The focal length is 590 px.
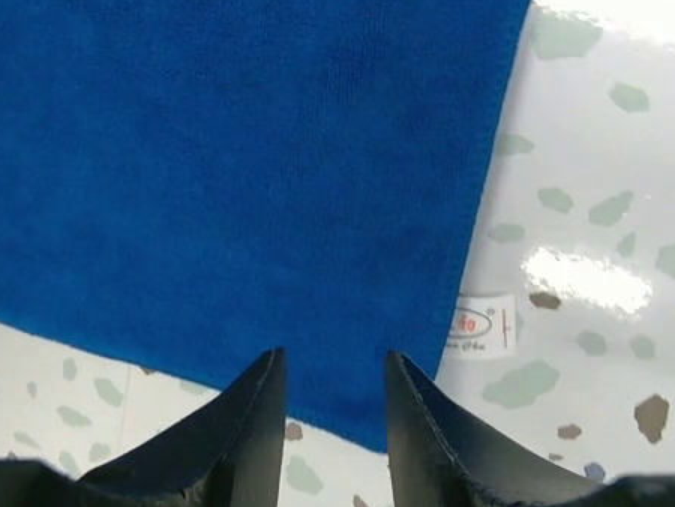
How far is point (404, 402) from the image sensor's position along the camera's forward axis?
10.8 centimetres

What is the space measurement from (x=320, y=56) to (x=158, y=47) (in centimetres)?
5.5

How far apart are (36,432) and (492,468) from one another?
0.266 meters

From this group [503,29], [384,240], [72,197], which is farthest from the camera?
[72,197]

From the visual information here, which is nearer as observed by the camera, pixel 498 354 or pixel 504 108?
pixel 504 108

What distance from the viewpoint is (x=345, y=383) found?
0.729ft

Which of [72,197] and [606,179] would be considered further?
[72,197]

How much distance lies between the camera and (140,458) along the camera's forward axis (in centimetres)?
7.9

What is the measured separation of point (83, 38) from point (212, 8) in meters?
0.048

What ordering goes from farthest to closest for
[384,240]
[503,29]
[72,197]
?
[72,197], [384,240], [503,29]

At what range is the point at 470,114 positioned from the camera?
0.605ft

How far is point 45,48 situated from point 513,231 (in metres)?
0.172

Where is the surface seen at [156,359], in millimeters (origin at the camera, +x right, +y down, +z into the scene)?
(-74, 43, 239)

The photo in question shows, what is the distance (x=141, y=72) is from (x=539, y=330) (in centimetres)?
16.3

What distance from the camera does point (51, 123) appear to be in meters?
0.216

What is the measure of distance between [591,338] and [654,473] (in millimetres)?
61

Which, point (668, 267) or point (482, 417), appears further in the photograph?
point (482, 417)

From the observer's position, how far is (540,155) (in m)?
0.187

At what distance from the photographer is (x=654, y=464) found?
0.689 ft

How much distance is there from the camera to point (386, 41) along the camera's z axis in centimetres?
18.3

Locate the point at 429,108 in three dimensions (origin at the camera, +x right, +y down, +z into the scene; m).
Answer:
(0.029, -0.045, 0.187)

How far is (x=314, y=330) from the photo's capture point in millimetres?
218

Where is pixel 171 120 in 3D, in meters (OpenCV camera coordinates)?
(-0.057, -0.046, 0.207)
